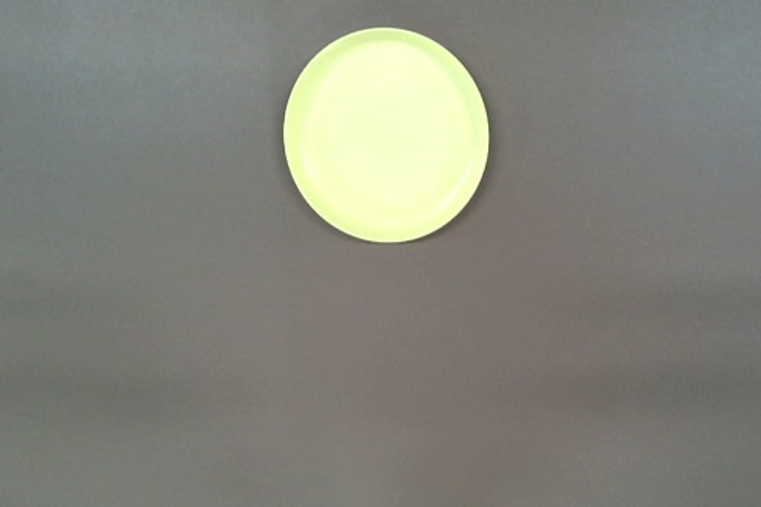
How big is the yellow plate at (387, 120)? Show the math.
Physical size ≈ 18.5 cm
Opposite edges: (385, 28), (385, 241)
Apparent size = 241 - 28 = 213 px
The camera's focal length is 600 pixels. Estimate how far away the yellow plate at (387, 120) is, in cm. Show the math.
Depth = focal length · physical size / apparent size = 600 · 18.5 / 213 = 52.1 cm
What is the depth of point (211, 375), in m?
0.624
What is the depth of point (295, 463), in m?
0.656
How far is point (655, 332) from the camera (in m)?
0.605
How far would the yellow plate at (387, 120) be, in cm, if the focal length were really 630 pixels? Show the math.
Depth = focal length · physical size / apparent size = 630 · 18.5 / 213 = 54.7 cm
